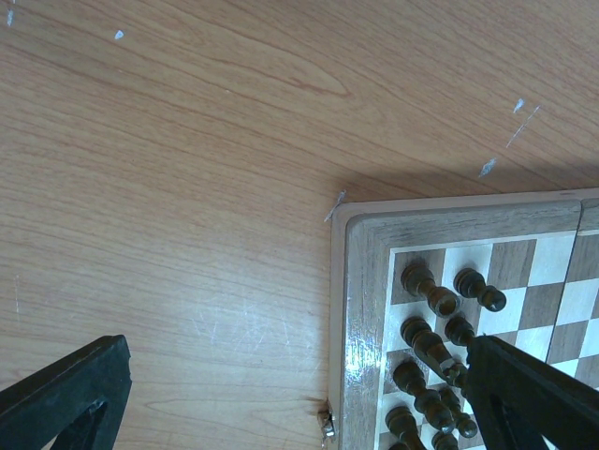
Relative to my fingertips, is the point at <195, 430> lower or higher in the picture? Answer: lower
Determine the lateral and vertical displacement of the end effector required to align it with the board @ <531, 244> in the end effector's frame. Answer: right: 0.134 m / down: 0.025 m
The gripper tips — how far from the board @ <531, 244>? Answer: ~0.178 m
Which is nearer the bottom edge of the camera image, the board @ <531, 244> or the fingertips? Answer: the fingertips
